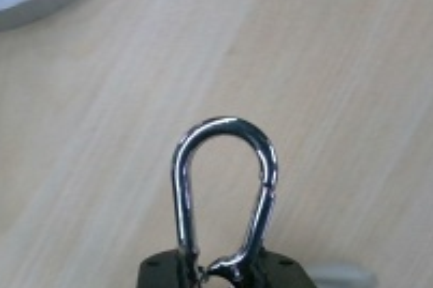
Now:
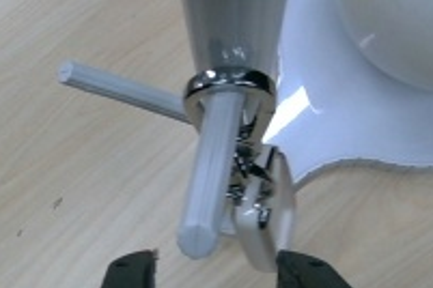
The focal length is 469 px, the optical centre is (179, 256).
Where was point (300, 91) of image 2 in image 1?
out of view
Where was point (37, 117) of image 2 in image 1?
out of view
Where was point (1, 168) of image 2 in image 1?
out of view
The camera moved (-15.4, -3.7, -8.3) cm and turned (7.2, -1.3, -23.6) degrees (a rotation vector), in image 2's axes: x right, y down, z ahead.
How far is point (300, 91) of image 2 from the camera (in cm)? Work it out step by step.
In image 1: out of view, so can't triangulate
Depth by eye ≈ 28.9 cm
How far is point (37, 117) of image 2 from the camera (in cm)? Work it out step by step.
In image 1: out of view, so can't triangulate
Depth by eye ≈ 32.3 cm
